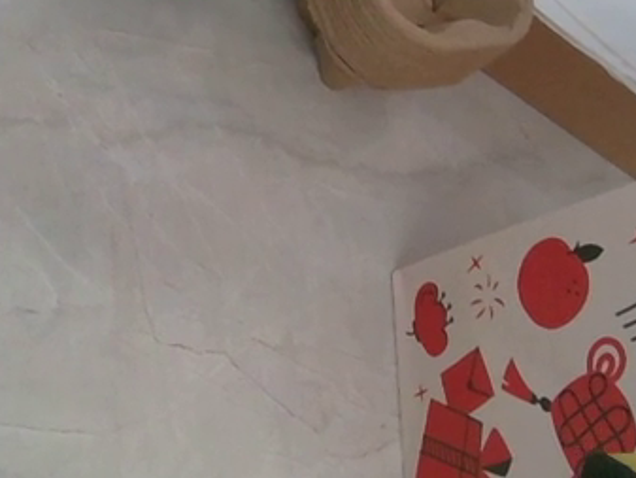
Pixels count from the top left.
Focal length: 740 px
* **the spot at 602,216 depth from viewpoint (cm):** 30
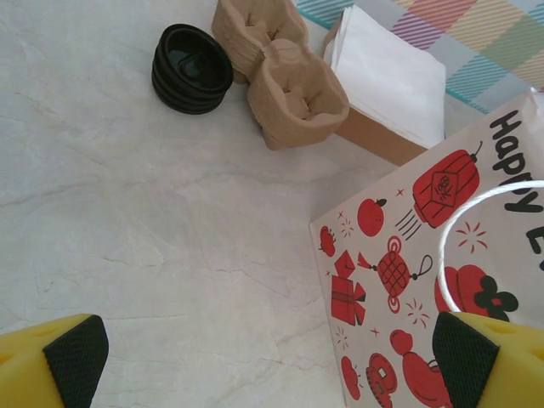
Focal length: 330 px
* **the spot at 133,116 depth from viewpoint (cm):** 38
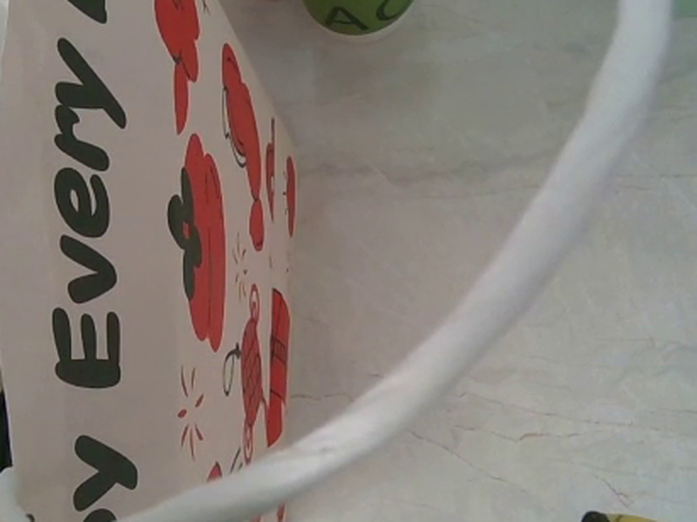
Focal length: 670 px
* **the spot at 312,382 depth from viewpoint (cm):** 35
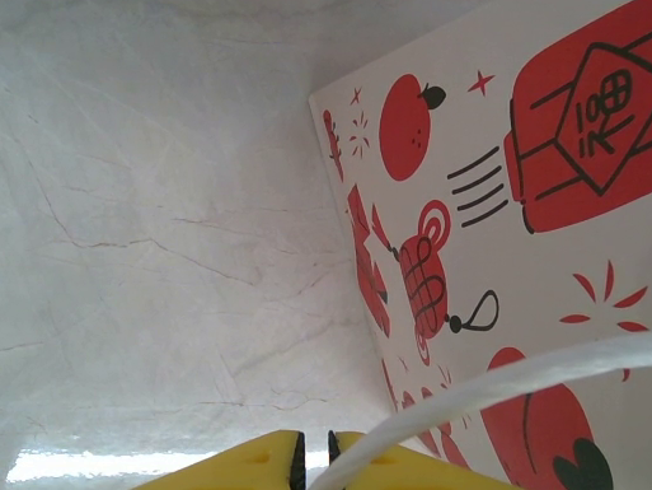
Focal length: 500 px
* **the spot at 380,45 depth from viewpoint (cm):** 30
